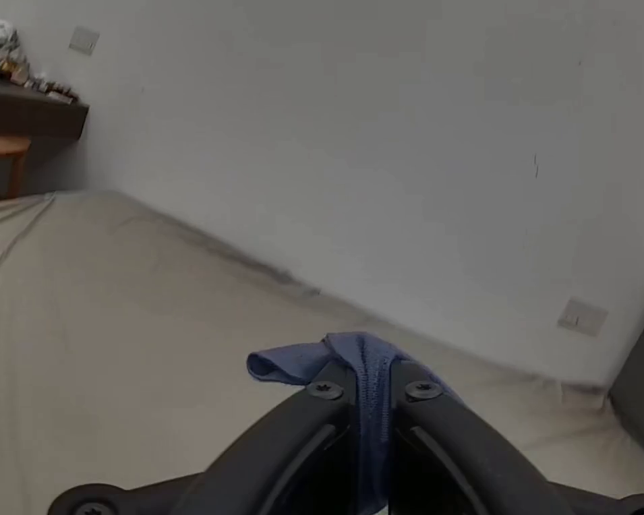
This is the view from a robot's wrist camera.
Query: I'm wondering how far the point at (111,4) is from the point at (595,425).
A. 473.2 cm
B. 961.0 cm
C. 233.0 cm
Result: C.
Query: Please give distance of the point at (52,80) from the point at (363,52).
A. 139.6 cm
B. 603.2 cm
C. 290.2 cm
Result: A.
Query: Could you figure out which of the point at (214,403) and the point at (52,80) is farther away?
A. the point at (52,80)
B. the point at (214,403)
Result: A.
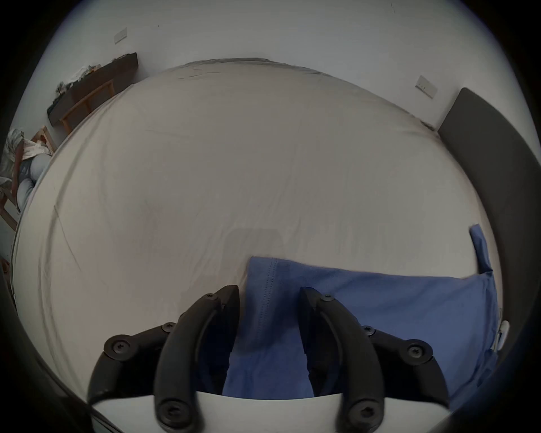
Query: I'm wondering how far the point at (292,205) is from the point at (182,128).
A. 32.0 cm
B. 8.3 cm
C. 13.0 cm
D. 20.4 cm
Result: D.
Query: Please give distance of the point at (376,150) from the point at (317,196).
A. 26.4 cm
B. 18.5 cm
C. 13.0 cm
Result: B.
Query: Could you figure out which of the point at (197,168) and the point at (376,150) is farther away?
A. the point at (376,150)
B. the point at (197,168)
Result: A.
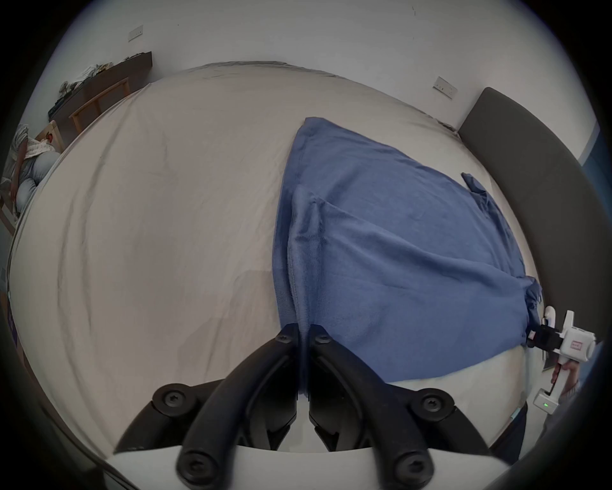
Query: I'm wondering how far the point at (342,333) is from the point at (413,119).
A. 88.6 cm
B. 129.4 cm
Result: A.
Query: Please give distance of the point at (261,330) from the point at (351,220).
A. 13.9 cm
B. 22.7 cm
Result: A.
Query: Could you figure out which of the point at (413,119) and the point at (378,298) is farther away?
A. the point at (378,298)
B. the point at (413,119)
Result: B.
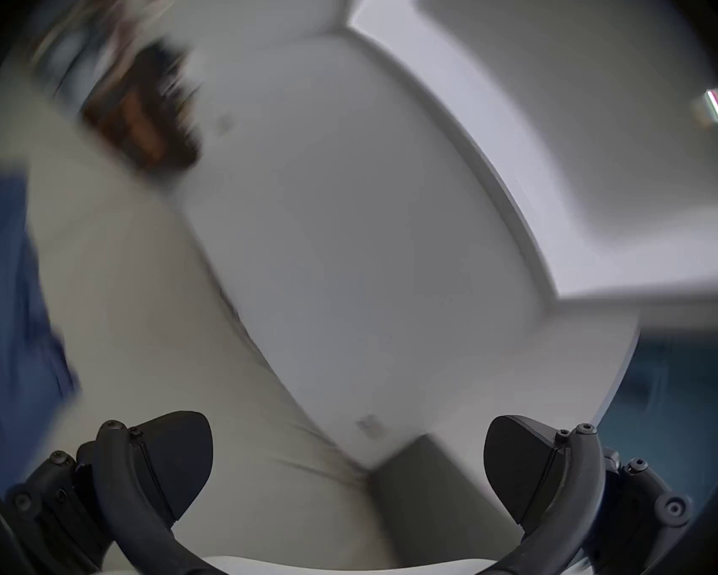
Query: I'm wondering how far the point at (347,112) is from the point at (337,256).
A. 52.1 cm
B. 113.1 cm
Result: B.
Query: Please give distance of the point at (317,178) from the point at (411,350).
A. 190.4 cm
B. 120.3 cm
C. 76.0 cm
Result: B.
